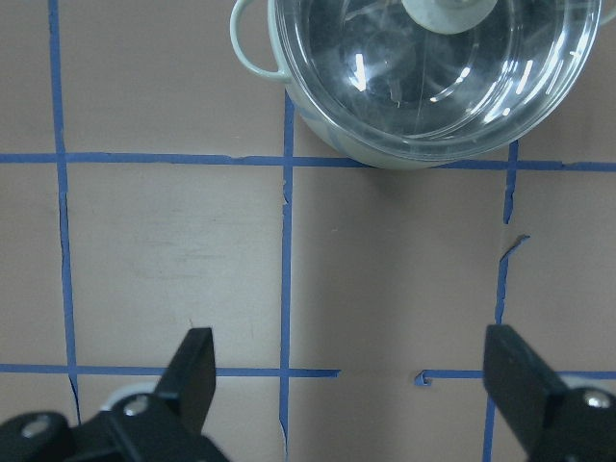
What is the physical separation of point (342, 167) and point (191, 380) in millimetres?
383

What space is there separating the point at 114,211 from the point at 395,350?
345 millimetres

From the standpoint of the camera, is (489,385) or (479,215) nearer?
(489,385)

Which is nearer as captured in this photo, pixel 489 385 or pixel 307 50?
pixel 489 385

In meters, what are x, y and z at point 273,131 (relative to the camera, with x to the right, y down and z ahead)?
(-0.044, -0.103, 0.475)

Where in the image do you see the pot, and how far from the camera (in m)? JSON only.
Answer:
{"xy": [366, 144], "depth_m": 0.346}

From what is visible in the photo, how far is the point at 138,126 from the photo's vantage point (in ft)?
1.55

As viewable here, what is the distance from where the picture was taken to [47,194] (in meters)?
0.48

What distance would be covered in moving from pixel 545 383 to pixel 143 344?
476mm

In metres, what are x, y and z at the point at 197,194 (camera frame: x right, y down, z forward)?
(-0.126, -0.037, 0.482)

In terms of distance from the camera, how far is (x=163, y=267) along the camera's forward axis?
0.49 meters

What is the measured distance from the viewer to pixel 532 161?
48.3cm

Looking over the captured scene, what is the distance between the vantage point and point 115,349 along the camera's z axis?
19.86 inches

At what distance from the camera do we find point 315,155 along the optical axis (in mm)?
479

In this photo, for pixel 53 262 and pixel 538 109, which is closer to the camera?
pixel 538 109

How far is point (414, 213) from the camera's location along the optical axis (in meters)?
0.49

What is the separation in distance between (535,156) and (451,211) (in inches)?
4.17

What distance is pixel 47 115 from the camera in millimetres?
468
